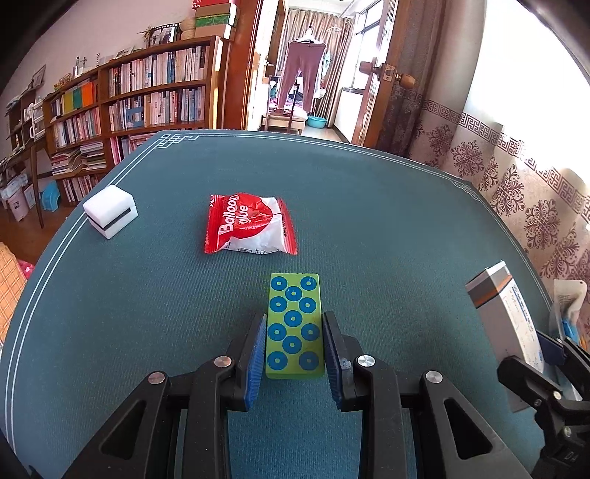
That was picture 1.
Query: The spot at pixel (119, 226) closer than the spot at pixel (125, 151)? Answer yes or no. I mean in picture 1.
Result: Yes.
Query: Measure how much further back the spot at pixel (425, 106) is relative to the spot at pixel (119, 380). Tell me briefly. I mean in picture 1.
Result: About 54.2 centimetres further away.
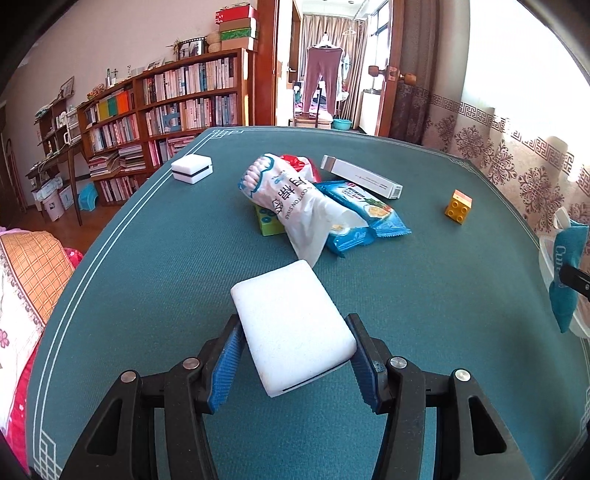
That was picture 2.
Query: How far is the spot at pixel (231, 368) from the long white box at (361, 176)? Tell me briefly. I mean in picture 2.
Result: About 25.2 centimetres.
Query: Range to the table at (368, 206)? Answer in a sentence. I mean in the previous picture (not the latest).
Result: It's 26.4 centimetres away.
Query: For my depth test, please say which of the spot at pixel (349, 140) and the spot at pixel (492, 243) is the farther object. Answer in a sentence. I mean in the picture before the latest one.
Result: The spot at pixel (349, 140) is more distant.
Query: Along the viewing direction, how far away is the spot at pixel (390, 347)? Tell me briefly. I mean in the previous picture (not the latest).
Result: 14.5 centimetres, roughly.
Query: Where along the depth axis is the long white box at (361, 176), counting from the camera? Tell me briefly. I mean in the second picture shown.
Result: Somewhere near 26.0 centimetres.
